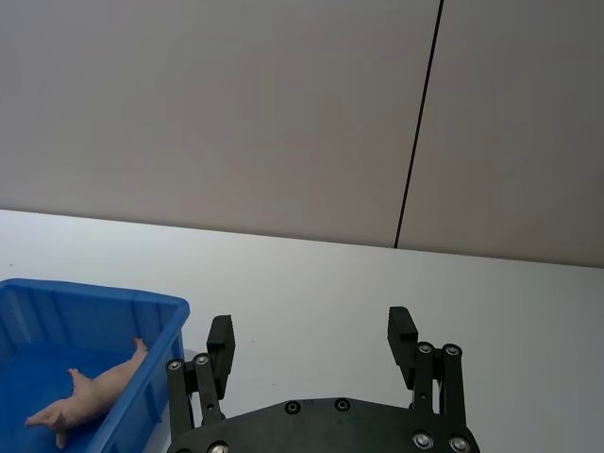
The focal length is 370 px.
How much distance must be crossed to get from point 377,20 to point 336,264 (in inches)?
12.01

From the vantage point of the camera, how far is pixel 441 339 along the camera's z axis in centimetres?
39.9

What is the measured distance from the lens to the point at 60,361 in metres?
0.339

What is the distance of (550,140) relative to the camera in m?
0.458

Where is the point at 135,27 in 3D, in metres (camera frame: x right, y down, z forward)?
(-0.207, -0.250, 0.461)

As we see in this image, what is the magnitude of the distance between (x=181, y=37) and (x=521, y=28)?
39.8 cm

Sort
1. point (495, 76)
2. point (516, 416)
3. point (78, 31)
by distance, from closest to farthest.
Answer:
point (516, 416) < point (495, 76) < point (78, 31)

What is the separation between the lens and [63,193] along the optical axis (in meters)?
0.581

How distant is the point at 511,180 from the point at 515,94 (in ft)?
0.361

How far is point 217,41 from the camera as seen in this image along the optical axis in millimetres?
457

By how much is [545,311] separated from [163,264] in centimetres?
48.2

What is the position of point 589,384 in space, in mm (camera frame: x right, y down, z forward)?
(277, 152, 355)

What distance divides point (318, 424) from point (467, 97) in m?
0.451

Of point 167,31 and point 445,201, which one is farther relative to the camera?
point 445,201

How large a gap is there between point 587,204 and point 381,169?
27.5 centimetres

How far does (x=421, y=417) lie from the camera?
0.111 metres

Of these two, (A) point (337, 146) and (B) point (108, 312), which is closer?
(B) point (108, 312)

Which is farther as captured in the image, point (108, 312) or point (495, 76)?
point (495, 76)

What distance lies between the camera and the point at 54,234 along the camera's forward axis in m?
0.535

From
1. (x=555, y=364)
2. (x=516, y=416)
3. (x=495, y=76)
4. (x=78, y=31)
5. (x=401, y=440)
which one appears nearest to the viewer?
(x=401, y=440)

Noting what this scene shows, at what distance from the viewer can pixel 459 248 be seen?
54.6 centimetres

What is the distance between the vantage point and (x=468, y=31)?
1.376ft

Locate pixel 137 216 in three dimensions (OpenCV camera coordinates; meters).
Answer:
(-0.258, -0.016, 0.584)
